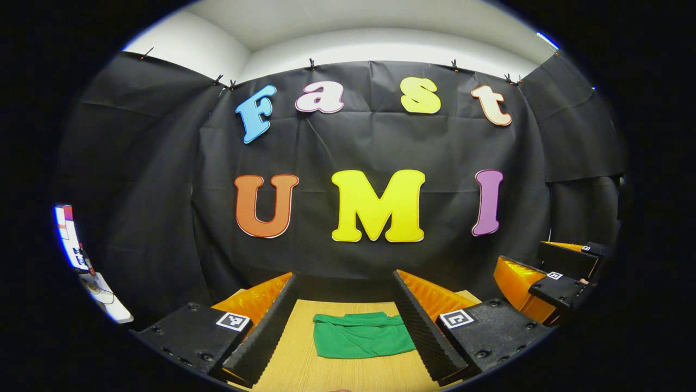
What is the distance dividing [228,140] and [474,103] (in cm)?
117.5

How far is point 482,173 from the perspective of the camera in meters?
0.559

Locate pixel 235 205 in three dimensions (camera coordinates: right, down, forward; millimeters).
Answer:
(-436, 32, 587)

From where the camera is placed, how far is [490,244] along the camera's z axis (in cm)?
54.5

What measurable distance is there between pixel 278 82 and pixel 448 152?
0.810 meters

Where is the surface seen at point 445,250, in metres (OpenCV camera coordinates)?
(0.395, 0.239, 0.594)

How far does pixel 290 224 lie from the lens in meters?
0.589

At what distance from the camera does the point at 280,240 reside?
58.9 centimetres

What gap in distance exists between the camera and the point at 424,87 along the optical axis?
0.575 m

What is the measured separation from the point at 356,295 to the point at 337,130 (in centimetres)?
72.0

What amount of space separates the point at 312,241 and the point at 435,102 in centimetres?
81.7

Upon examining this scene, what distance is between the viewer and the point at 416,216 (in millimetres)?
588

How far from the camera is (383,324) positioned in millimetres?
444

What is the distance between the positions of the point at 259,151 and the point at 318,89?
0.381 metres

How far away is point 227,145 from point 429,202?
2.812 feet

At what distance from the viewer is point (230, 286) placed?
590 mm

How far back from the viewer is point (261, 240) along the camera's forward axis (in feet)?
1.932

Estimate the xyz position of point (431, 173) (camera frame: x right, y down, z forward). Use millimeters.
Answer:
(312, -102, 584)
